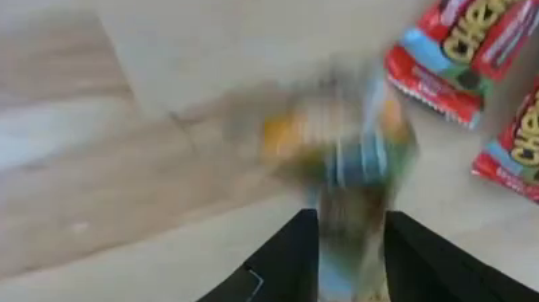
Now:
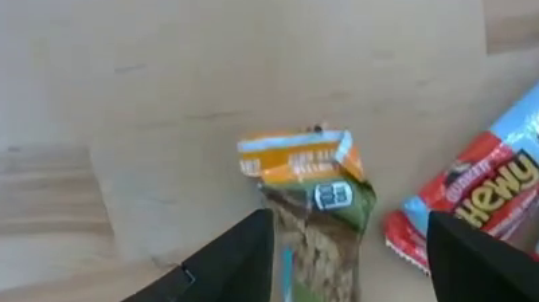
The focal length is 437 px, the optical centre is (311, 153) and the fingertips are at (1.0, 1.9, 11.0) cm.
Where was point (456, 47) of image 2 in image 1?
out of view
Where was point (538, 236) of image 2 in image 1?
out of view
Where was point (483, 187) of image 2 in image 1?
[476, 4]
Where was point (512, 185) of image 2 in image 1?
out of view
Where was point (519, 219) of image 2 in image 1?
[516, 35]
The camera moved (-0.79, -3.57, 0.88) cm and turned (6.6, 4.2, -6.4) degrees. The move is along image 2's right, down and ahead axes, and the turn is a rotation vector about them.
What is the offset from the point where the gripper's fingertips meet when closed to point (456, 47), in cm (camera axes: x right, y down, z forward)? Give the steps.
Same point in image 1: out of view, so can't triangulate
Depth by eye ≈ 13.7 cm
Right of the camera = (x − centre x) × depth / focal length = (456 − 311) × 13.7 / 437 = 4.5 cm
Down from the camera = (y − centre y) × depth / focal length = (47 − 153) × 13.7 / 437 = -3.3 cm
Offset = (right, down, depth) − fingertips = (4.5, -3.3, 13.7) − (1.0, 1.9, 11.0) = (3.5, -5.2, 2.7) cm
If I closed now, would that point be between the fingertips? no
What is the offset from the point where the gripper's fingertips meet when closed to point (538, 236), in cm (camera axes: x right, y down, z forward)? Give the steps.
Same point in image 1: out of view, so can't triangulate
Depth by eye ≈ 15.3 cm
Right of the camera = (x − centre x) × depth / focal length = (538 − 311) × 15.3 / 437 = 7.9 cm
Down from the camera = (y − centre y) × depth / focal length = (236 − 153) × 15.3 / 437 = 2.9 cm
Offset = (right, down, depth) − fingertips = (7.9, 2.9, 15.3) − (1.0, 1.9, 11.0) = (6.9, 1.0, 4.3) cm
If I closed now, would that point be between the fingertips? no
